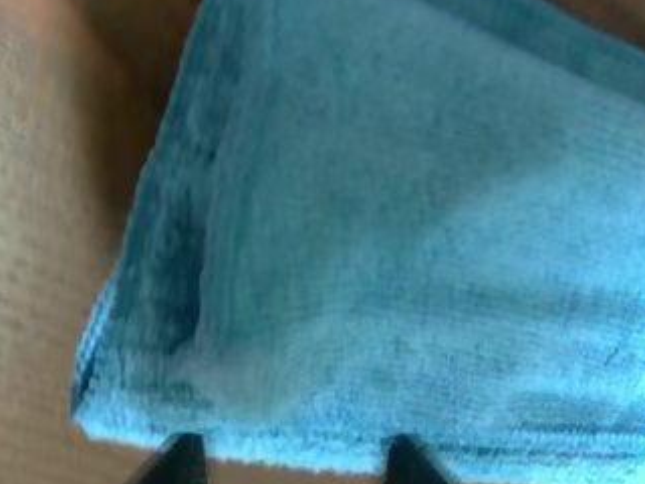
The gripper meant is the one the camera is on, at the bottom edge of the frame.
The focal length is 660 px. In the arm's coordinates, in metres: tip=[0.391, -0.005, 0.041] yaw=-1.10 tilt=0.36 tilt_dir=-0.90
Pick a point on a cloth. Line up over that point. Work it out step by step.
Cloth: pixel (488, 245)
Spot straight below the gripper: (227, 354)
Gap right in the image ≈ 0.059 m
Gap up in the image ≈ 0.013 m
Image right, in the arm's axes = (cos(yaw), sin(yaw)) = (cos(-1.10), sin(-1.10)) = (0.454, -0.891)
Image up, in the arm's axes = (-sin(yaw), cos(yaw)) = (0.891, 0.454)
Move = gap right × image right + gap up × image up = 0.059 × (0.454, -0.891) + 0.013 × (0.891, 0.454) = (0.038, -0.047) m
Goal = tip + move = (0.391, -0.005) + (0.038, -0.047) = (0.429, -0.052) m
Distance to move = √(0.038² + (-0.047)²) = 0.060 m
Already lined up (within 0.02 m)? 0.060 ≥ 0.02, so no
